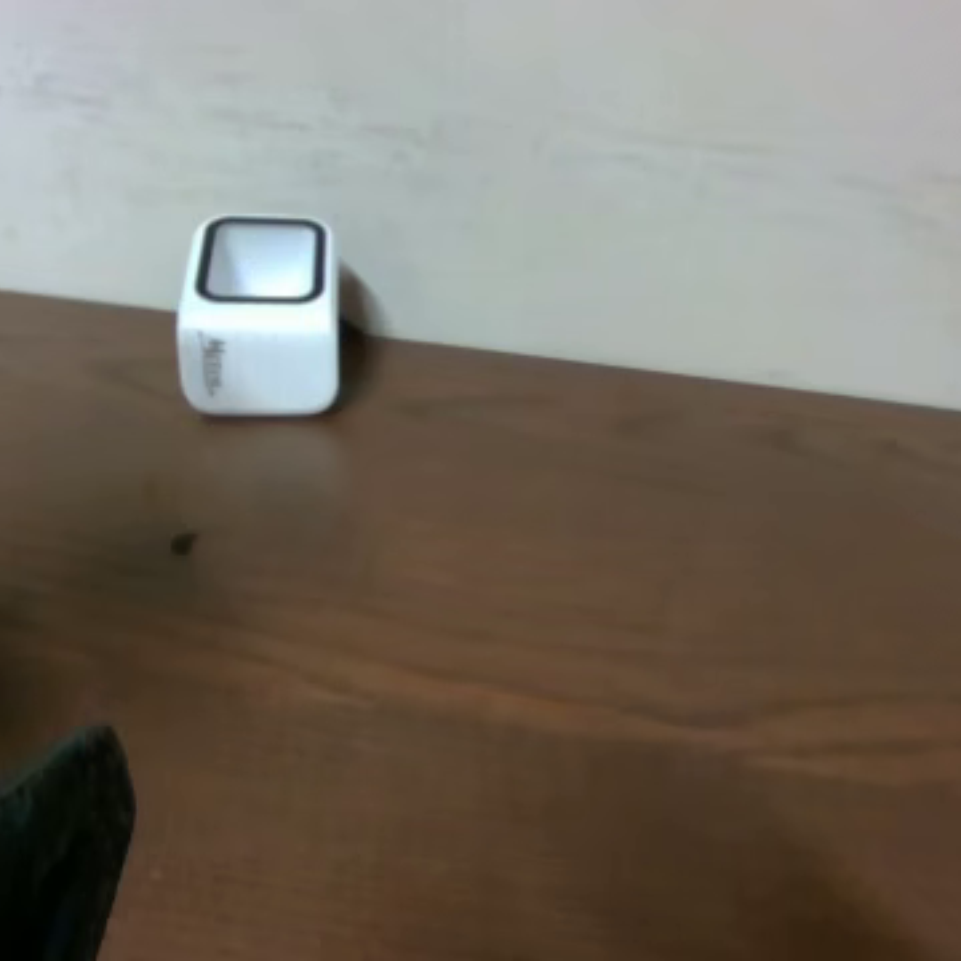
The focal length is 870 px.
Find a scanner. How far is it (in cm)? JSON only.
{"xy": [260, 316], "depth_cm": 47.1}
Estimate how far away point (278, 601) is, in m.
0.370
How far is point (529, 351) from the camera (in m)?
0.603
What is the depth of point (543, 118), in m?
0.523
